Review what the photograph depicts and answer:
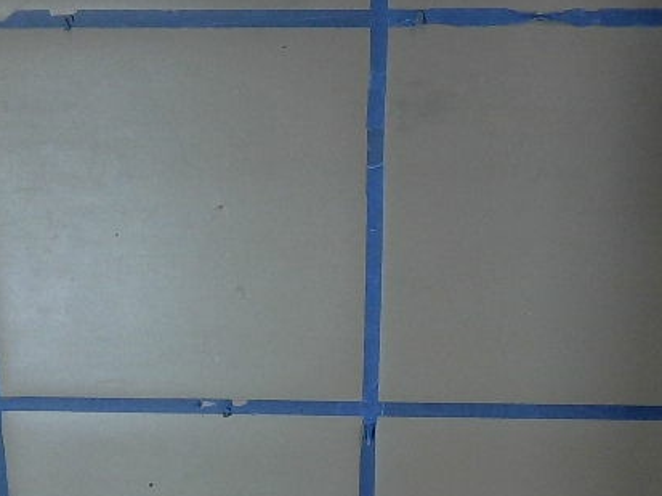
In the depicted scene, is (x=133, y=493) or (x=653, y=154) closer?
(x=653, y=154)

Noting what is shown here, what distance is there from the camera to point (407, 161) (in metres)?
0.445

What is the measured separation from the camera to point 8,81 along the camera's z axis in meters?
0.443

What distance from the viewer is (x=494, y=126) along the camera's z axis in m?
0.440

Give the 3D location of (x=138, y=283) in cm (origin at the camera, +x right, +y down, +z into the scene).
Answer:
(-12.0, 2.2, 46.5)

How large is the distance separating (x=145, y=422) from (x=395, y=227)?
0.677 feet

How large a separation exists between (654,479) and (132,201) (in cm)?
37.7

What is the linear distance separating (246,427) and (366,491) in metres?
0.090

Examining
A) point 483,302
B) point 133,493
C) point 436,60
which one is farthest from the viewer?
point 133,493

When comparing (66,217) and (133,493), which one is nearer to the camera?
(66,217)

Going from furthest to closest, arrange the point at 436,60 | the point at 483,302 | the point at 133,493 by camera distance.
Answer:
the point at 133,493
the point at 483,302
the point at 436,60

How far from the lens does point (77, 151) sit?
45.0cm

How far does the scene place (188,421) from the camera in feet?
1.584

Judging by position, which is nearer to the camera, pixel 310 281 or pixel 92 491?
pixel 310 281

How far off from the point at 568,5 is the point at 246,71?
0.616 ft

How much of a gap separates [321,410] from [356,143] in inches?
6.74

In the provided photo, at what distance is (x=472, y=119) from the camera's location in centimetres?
44.0

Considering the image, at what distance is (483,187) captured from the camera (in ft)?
1.467

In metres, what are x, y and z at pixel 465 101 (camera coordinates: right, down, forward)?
(0.079, -0.085, 0.438)

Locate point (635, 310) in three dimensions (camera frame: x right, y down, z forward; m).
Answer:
(0.188, 0.039, 0.459)

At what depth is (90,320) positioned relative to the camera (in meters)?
0.471

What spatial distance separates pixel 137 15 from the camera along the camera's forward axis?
43.3cm

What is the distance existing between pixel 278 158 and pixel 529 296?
0.577 ft
